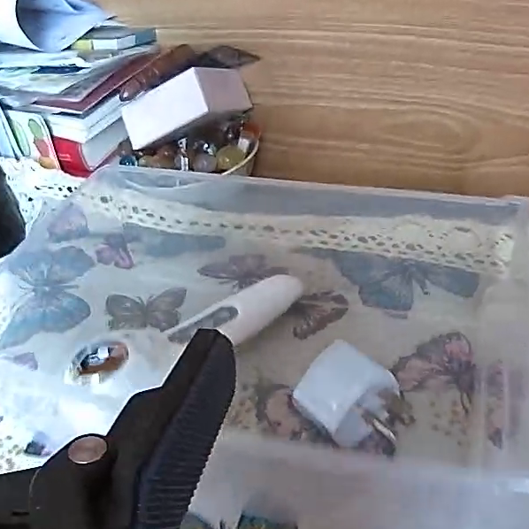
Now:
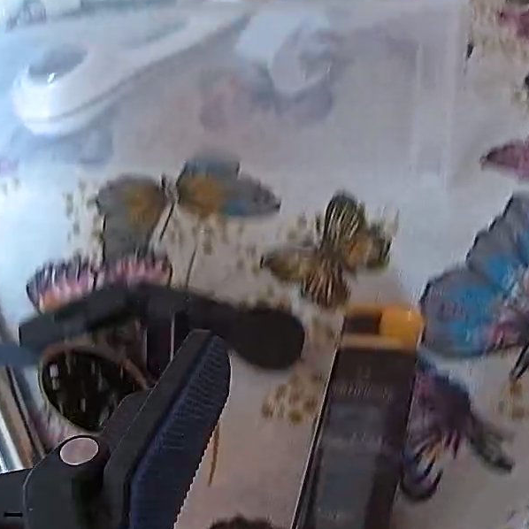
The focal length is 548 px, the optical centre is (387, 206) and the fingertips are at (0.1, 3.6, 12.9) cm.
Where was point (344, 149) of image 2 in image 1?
[401, 509]
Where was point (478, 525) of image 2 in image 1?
out of view
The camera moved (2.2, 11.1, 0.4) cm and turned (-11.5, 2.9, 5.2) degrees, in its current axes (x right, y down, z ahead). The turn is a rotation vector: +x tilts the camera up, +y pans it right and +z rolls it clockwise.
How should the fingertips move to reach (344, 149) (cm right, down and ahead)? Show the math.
Match in image 1: (401, 509)
Lens distortion: too large to triangulate
Depth ~ 20.6 cm
Right of the camera = (x - centre x) * depth / focal length = (344 - 387) * 20.6 / 548 = -1.6 cm
Down from the camera = (y - centre y) * depth / focal length = (149 - 206) * 20.6 / 548 = -2.1 cm
Offset = (right, down, depth) - fingertips = (-1.6, -2.1, 20.6) - (0.1, 3.6, 12.9) = (-1.7, -5.7, 7.7) cm
Between the fingers? no
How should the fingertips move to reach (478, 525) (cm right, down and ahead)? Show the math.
Match in image 1: out of view, so can't triangulate
Depth ~ 11.1 cm
Right of the camera ~ 2.1 cm
Down from the camera ~ 7.5 cm
Offset = (right, down, depth) - fingertips = (2.1, 7.5, 11.1) - (0.1, 3.6, 12.9) = (2.0, 3.9, -1.8) cm
Between the fingers? no
